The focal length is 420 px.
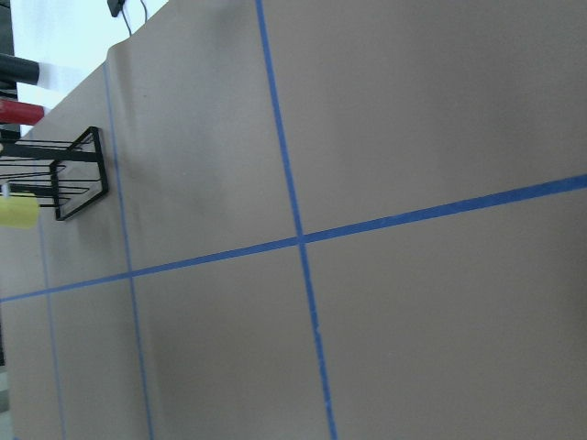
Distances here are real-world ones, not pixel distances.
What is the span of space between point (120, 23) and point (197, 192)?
0.58 meters

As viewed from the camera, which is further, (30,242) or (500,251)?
(30,242)

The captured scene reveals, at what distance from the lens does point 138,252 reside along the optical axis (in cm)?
72.6

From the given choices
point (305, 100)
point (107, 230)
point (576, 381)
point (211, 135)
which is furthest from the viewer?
point (107, 230)

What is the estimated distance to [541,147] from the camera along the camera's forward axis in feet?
1.08

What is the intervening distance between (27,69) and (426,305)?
135.6cm

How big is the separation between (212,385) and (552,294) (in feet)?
1.50

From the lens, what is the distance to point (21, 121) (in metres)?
1.23

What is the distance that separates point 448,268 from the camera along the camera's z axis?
0.38 metres

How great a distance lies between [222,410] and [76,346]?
480mm

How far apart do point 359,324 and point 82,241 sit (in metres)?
0.67

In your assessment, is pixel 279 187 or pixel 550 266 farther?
pixel 279 187

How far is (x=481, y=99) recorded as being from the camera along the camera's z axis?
0.36 metres

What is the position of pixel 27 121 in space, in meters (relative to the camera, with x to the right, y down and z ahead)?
(-0.780, -0.285, 1.238)

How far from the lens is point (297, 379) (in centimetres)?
49.8

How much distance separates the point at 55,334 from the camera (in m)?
0.98

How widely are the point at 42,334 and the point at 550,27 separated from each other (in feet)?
3.81

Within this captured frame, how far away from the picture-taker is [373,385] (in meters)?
0.43

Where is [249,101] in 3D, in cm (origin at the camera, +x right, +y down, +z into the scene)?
(-5.6, -15.0, 54.0)

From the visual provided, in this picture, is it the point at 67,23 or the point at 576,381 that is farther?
the point at 67,23

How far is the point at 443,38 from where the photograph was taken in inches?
14.86

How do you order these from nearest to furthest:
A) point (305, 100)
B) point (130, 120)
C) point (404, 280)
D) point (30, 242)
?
point (404, 280) < point (305, 100) < point (130, 120) < point (30, 242)

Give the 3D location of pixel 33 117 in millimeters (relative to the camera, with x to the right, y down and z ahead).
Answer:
(-765, -297, 1240)
